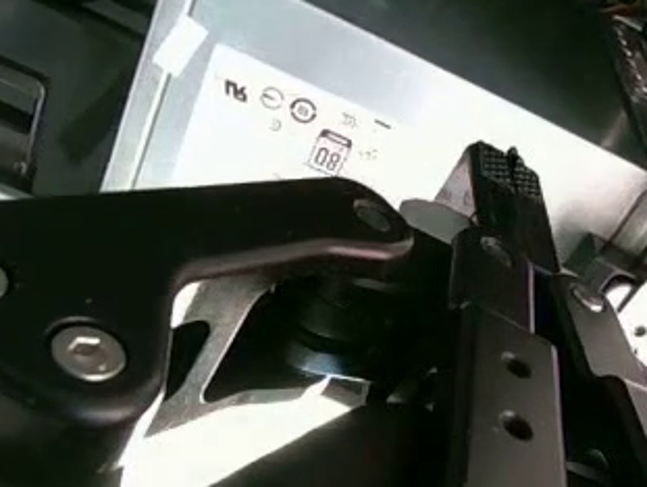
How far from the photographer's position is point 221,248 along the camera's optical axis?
96mm

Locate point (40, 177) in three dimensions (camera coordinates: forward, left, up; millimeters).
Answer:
(258, 82, 19)

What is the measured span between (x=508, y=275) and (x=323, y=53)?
0.101 metres

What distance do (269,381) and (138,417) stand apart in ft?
0.118

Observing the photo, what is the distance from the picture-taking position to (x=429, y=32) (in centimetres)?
21.4

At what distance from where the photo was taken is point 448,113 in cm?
20.3

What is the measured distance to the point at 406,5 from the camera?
0.225m

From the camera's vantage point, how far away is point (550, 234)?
5.49 inches

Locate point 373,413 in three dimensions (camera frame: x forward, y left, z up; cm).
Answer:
(8.8, -0.5, -1.8)

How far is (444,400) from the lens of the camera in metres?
0.087

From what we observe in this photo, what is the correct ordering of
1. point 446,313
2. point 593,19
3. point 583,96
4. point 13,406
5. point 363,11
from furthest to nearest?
point 593,19 → point 583,96 → point 363,11 → point 446,313 → point 13,406

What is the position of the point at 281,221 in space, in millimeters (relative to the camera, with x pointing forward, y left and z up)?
(105, 5, 3)

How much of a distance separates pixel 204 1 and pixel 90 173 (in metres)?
0.094

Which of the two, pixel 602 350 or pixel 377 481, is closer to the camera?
pixel 377 481

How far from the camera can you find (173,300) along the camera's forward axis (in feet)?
0.285

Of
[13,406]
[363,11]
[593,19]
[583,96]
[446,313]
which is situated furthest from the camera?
[593,19]

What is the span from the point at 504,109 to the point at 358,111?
0.036 m

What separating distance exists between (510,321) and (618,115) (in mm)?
151

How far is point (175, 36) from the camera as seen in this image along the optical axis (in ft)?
0.671

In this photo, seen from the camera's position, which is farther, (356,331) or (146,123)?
(146,123)

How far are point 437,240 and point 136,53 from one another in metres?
0.256

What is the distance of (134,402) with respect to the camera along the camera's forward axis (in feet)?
0.241
